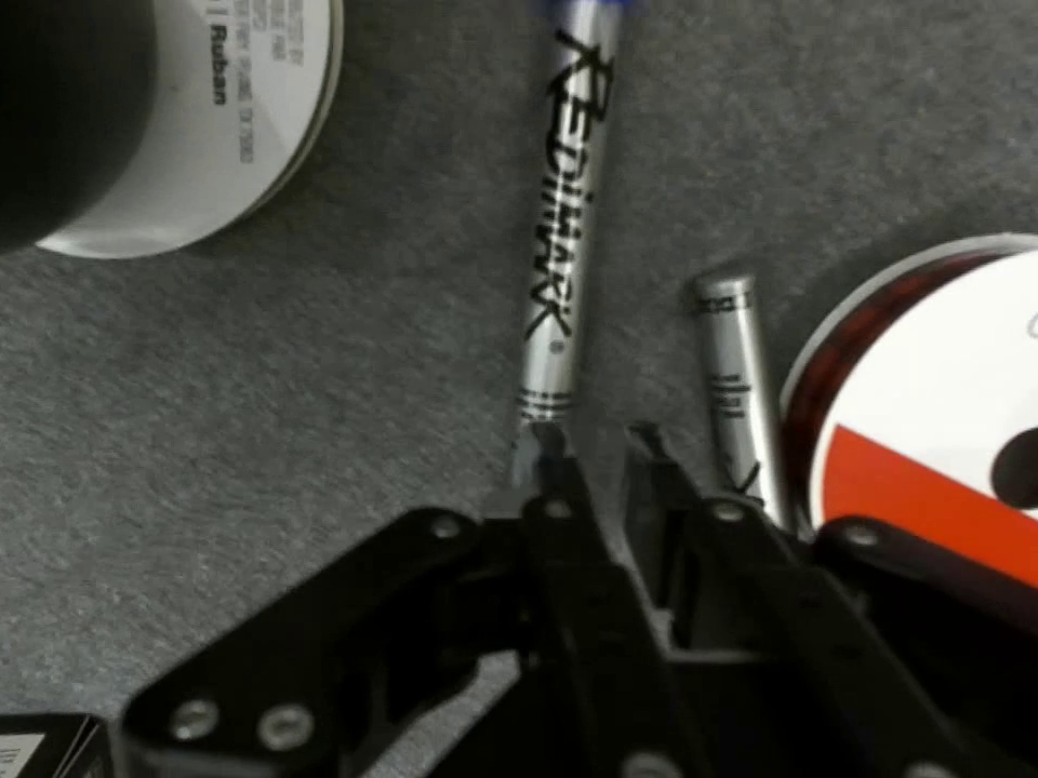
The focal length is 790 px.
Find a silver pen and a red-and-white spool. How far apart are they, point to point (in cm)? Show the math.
Silver pen: pixel (745, 414), depth: about 19.9 cm
Red-and-white spool: pixel (966, 398), depth: about 18.2 cm
Offset across the image: about 4.5 cm
Depth offset = 19.9 - 18.2 = 1.7 cm
Distance = sqrt(offset across the image^2 + depth offset^2) = sqrt(4.5^2 + 1.7^2) = 4.8 cm
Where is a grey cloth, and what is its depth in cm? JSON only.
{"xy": [96, 441], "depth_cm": 20.8}
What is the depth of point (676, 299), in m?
0.199
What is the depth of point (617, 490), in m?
0.214
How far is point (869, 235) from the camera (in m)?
0.195
